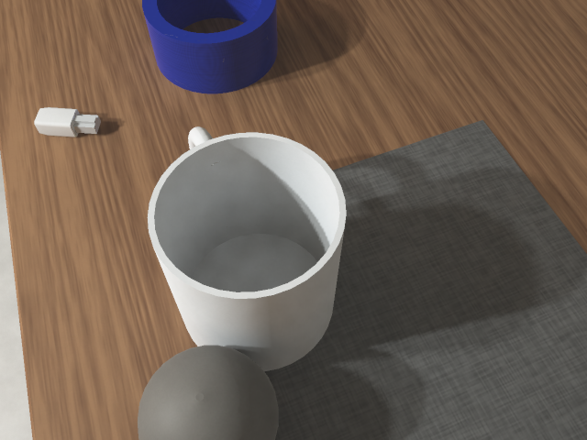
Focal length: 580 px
Q1. How wide do my fingers need to spread to hold the plug @ x=65, y=122? A rough figure will do.
A1. approx. 2cm

Q2. Between the mug @ x=250, y=243 and the ball @ x=208, y=398, which is nearer the lens?
A2. the ball

Q3. What's the z-distance of the plug @ x=65, y=122 from the camera? A rough figure will do.
A3. approx. 41cm

Q4. Okay, and how long is the plug @ x=65, y=122? A rough figure will do.
A4. approx. 4cm

Q5. Give the depth of the roll of tape @ x=213, y=52 relative to the camera. A rough figure will do.
A5. approx. 41cm

